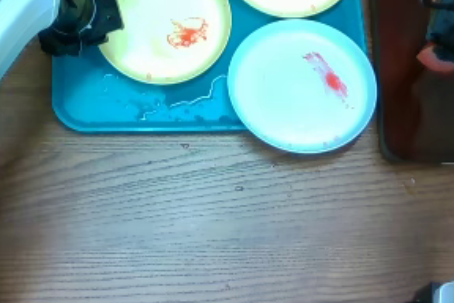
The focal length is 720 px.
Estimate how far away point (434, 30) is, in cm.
75.4
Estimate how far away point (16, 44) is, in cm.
59.9
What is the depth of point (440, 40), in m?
0.758
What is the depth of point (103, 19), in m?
0.845
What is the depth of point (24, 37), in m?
0.617
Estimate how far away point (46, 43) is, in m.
0.852
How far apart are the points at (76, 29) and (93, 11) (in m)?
0.029
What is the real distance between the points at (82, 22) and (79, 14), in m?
0.022
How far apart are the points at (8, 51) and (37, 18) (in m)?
0.062
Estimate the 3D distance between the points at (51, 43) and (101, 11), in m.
0.070
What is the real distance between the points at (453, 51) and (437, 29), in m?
0.036
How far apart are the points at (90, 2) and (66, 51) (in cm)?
8.0
